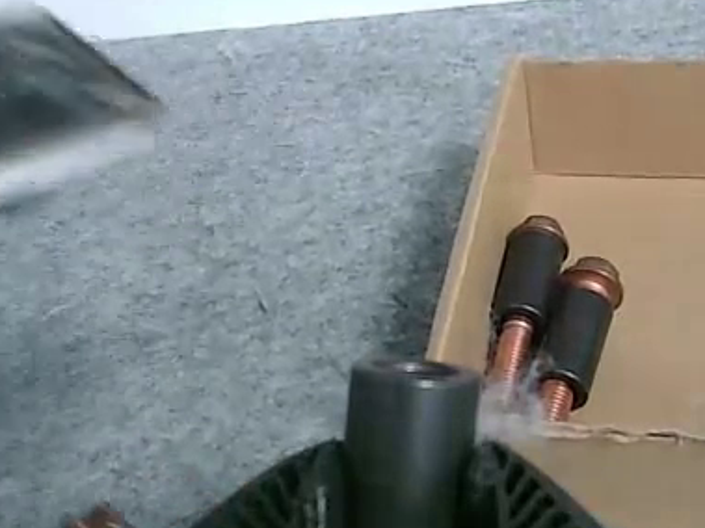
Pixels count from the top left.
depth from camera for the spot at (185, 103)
40.6 cm
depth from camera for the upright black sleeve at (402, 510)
11.6 cm
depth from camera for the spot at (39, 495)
24.7 cm
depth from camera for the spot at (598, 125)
29.6 cm
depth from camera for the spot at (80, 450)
25.7 cm
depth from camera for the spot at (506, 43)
40.3 cm
